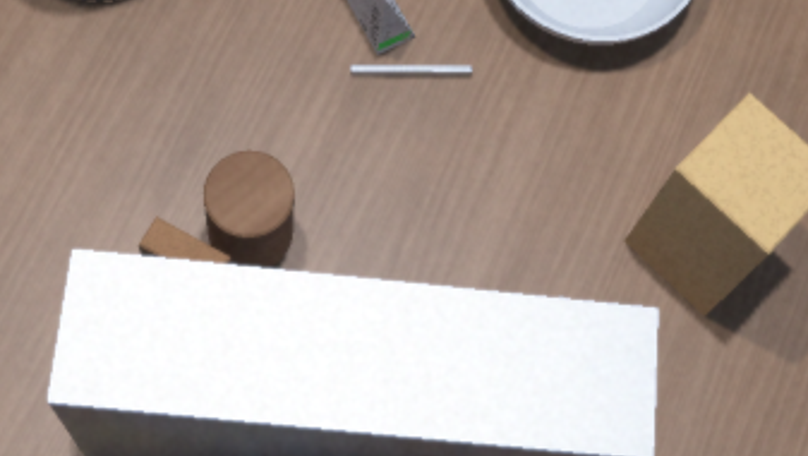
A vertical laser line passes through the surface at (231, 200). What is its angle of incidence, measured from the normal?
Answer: about 0°
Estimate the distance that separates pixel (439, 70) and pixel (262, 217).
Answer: about 10.9 cm
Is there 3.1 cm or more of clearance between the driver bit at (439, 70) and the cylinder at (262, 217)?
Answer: yes
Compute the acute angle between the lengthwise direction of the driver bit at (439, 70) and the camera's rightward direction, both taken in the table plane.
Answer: about 1°
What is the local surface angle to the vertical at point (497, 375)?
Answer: about 90°
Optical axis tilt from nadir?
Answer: about 17°
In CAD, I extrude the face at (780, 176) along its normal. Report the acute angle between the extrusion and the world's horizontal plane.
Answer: about 90°
